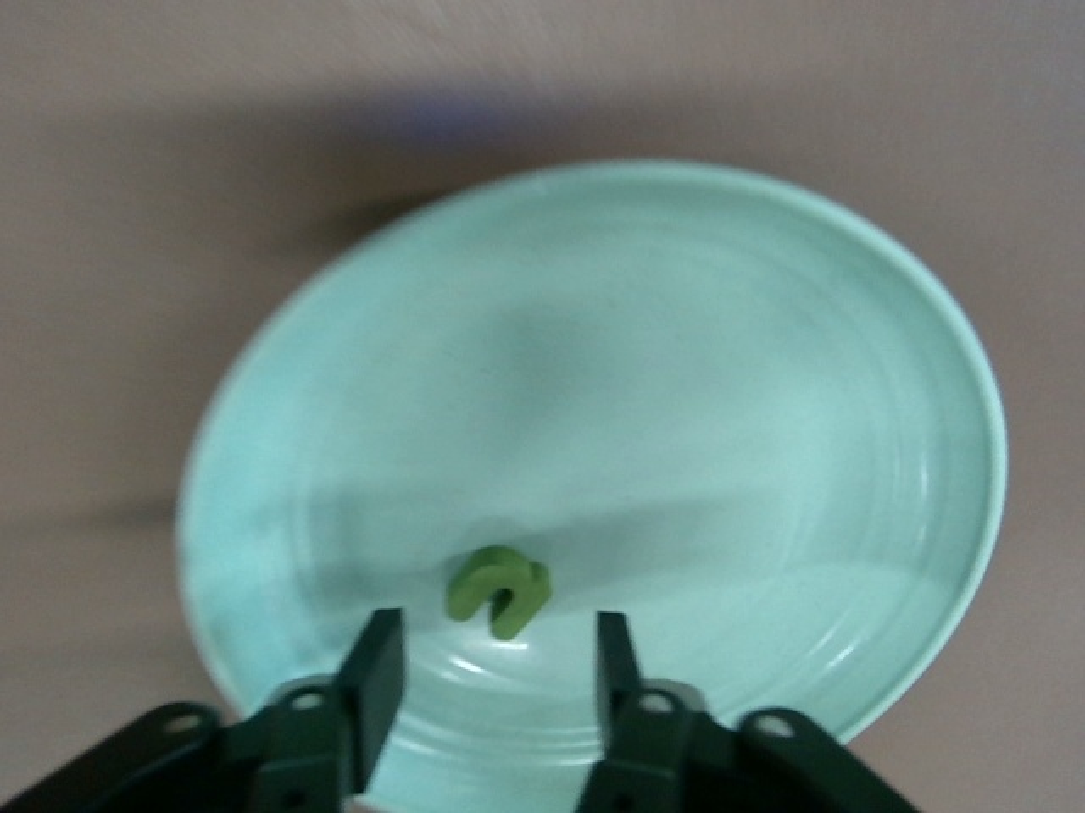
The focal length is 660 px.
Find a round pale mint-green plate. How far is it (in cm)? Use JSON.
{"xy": [814, 392], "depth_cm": 16.2}
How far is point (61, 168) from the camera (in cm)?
13.2
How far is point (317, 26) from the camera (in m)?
0.125
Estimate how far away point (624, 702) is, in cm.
11.9
